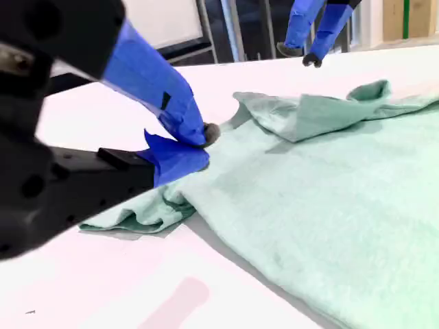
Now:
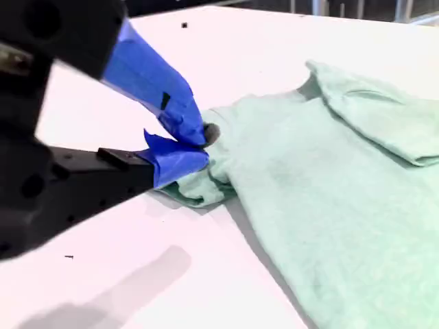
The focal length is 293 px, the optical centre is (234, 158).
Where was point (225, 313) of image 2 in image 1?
[202, 308]
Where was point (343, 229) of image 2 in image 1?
[291, 212]
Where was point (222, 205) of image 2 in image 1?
[182, 225]
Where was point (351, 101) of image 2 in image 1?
[277, 117]
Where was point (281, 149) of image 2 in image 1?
[227, 165]
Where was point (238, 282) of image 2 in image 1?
[209, 279]
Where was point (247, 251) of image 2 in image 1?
[214, 253]
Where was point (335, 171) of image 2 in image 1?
[275, 172]
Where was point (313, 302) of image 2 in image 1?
[277, 273]
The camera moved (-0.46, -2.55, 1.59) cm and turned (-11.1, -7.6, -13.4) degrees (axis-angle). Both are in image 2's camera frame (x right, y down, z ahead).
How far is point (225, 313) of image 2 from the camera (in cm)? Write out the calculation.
Match in image 1: (202, 308)
Lens distortion: too large to triangulate
Depth by eye: about 11.0 cm
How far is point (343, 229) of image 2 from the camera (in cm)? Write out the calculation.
Match in image 1: (291, 212)
Lens distortion: too large to triangulate
Depth by eye: about 13.2 cm
